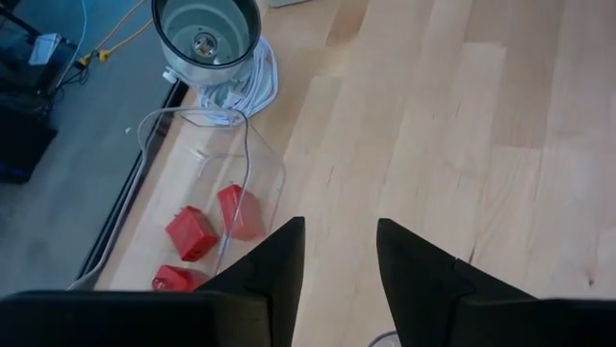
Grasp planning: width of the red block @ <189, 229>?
About 4.9cm.
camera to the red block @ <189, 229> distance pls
Maybe 39.3cm.
